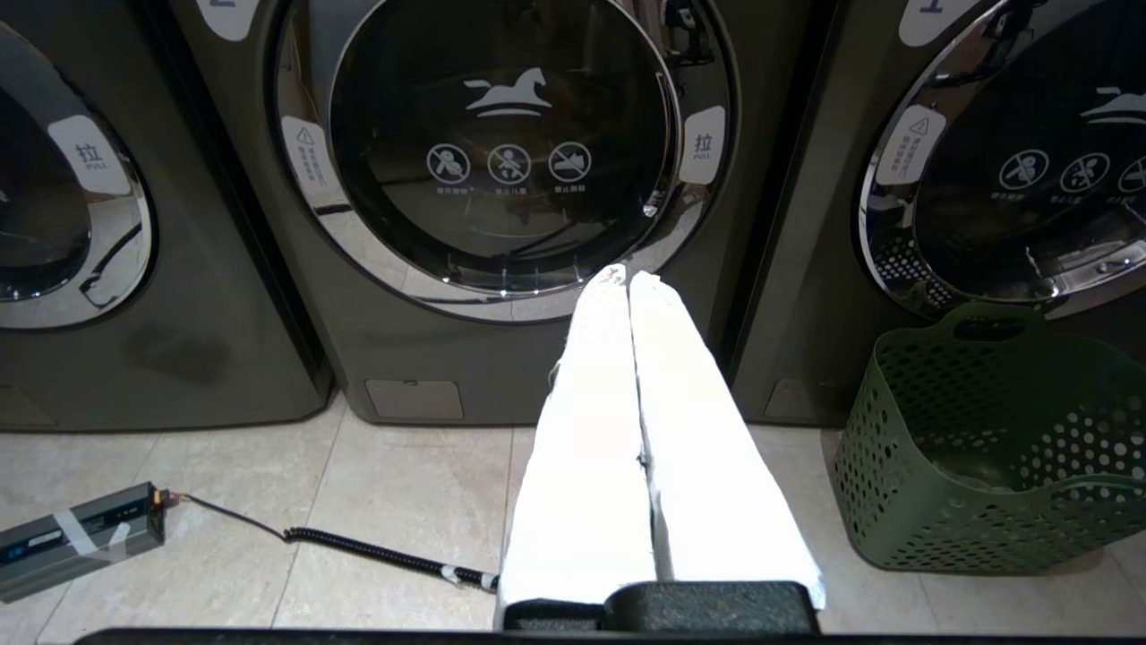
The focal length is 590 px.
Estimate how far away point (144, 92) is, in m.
0.65
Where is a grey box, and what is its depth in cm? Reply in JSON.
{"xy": [81, 537], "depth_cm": 90.5}
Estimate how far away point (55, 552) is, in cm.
88.5
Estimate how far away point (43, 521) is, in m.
0.91
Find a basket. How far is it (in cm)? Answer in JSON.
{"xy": [986, 466], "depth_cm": 102.9}
